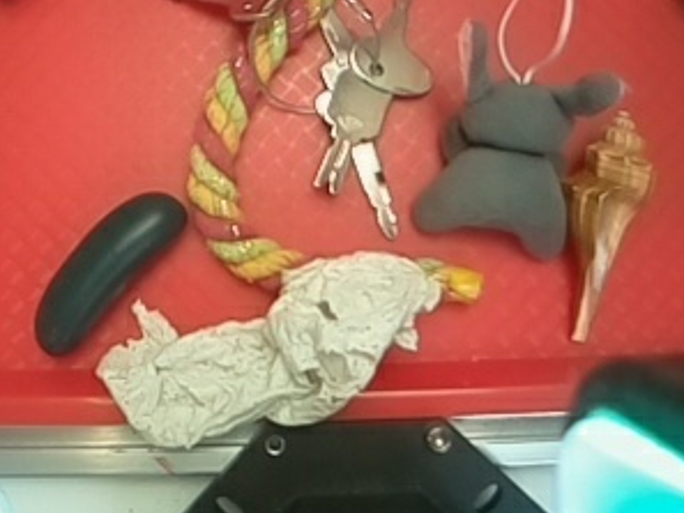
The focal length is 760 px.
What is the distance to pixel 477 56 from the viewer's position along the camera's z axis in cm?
29.9

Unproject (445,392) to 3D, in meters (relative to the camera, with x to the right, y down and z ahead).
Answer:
(0.040, 0.052, 0.295)

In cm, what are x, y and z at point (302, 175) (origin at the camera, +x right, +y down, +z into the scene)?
(-1.6, -3.2, 30.9)

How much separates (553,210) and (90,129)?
0.621ft

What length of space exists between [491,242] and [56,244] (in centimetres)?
17.7

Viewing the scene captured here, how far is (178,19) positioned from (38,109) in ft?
0.226

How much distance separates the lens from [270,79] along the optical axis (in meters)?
0.304

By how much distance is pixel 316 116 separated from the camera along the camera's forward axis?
309mm

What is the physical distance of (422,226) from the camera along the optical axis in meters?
0.308

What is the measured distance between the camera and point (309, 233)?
1.012 feet

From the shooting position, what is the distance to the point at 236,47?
308 mm

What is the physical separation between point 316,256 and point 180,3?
0.392 ft

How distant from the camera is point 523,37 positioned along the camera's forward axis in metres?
0.317

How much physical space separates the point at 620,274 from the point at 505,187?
0.209 ft

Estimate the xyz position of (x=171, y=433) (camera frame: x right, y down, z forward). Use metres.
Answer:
(-0.063, 0.066, 0.283)

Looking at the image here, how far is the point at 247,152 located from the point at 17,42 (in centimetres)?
10.7

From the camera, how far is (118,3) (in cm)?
30.4

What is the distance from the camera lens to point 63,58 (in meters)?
0.302
